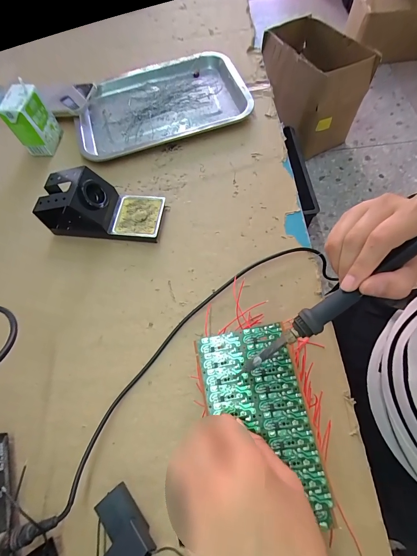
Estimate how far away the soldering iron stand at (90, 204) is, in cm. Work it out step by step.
Edges: (37, 200), (163, 211)
True size ≈ 17.9 cm
Apparent size = √((163 − 37)² + (211 − 200)²) = 126 px
Focal length ≈ 280 px
Distance from the camera = focal length × true size ÷ apparent size = 280 × 17.9 ÷ 126 = 39.8 cm
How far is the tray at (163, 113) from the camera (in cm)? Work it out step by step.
Edges: (76, 129), (242, 80)
True size ≈ 31.6 cm
Apparent size = √((242 − 76)² + (129 − 80)²) = 173 px
Distance from the camera = focal length × true size ÷ apparent size = 280 × 31.6 ÷ 173 = 51.1 cm
